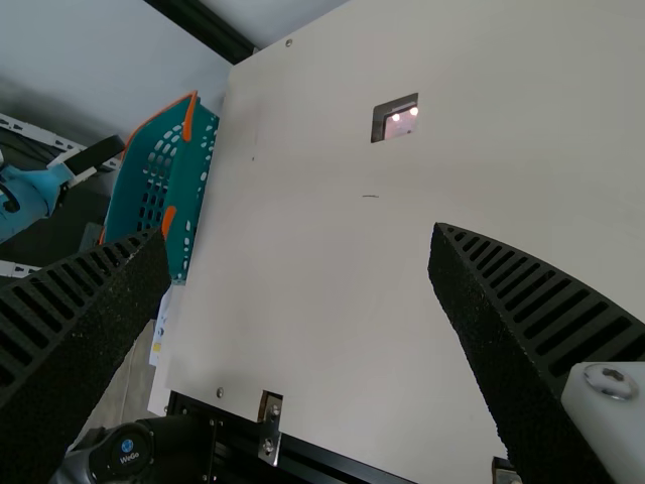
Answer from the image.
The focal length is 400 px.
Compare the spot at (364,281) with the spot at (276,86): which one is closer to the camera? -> The spot at (364,281)
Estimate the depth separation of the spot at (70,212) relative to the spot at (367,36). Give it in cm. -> ~72.6 cm
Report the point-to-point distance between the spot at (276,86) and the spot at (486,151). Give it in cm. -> ~39.8 cm
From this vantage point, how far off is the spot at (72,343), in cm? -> ~7.1 cm
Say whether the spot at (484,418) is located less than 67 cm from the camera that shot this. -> Yes
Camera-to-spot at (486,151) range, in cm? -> ~38.5 cm
